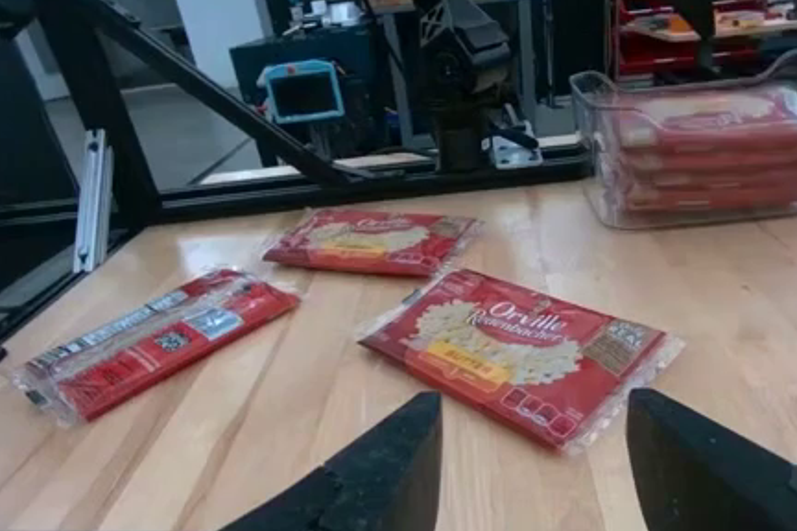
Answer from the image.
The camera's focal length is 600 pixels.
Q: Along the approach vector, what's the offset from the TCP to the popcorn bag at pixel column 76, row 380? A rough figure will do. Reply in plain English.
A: 23 cm from the fingertips.
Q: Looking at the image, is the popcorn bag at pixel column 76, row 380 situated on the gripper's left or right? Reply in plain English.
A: Going by the photo, left.
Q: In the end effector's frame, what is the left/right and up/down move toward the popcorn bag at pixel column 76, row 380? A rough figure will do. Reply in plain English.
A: Move 26 cm left and 11 cm down.
